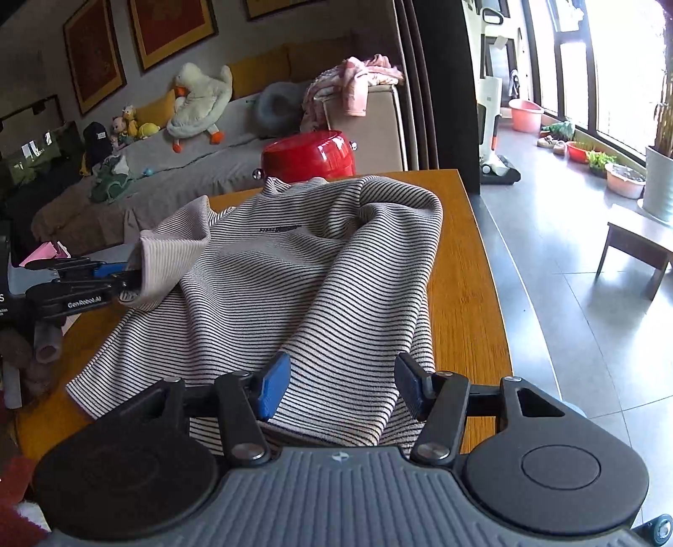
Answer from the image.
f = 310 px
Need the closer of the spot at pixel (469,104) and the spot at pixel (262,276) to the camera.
The spot at pixel (262,276).
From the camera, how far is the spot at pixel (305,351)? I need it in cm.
Around 19.9 cm.
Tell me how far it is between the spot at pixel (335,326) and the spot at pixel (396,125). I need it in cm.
Around 91.7 cm.
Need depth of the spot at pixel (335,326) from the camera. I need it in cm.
Around 21.1 cm.
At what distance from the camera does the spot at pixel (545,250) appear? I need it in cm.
Around 110.6 cm.
